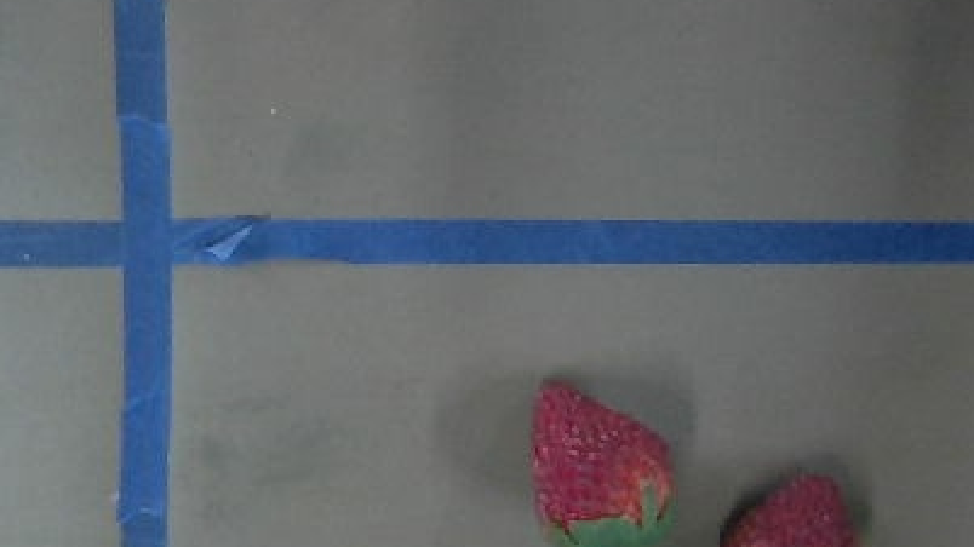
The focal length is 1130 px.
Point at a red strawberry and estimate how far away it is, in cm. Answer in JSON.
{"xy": [597, 463], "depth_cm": 22.9}
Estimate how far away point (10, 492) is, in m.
0.240
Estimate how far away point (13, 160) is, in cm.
22.5
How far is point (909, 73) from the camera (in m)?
0.247
